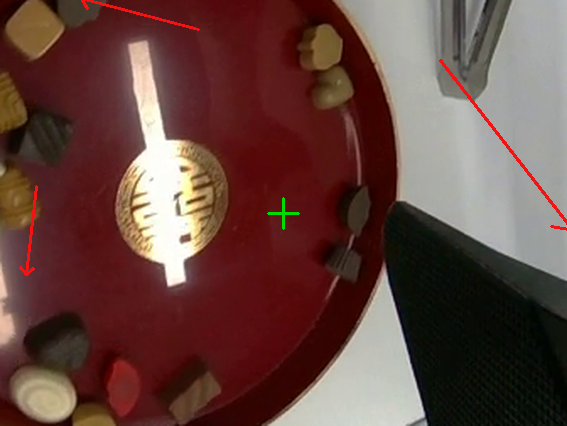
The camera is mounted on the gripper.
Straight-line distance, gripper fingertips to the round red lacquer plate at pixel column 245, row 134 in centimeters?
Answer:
approx. 25.6 cm
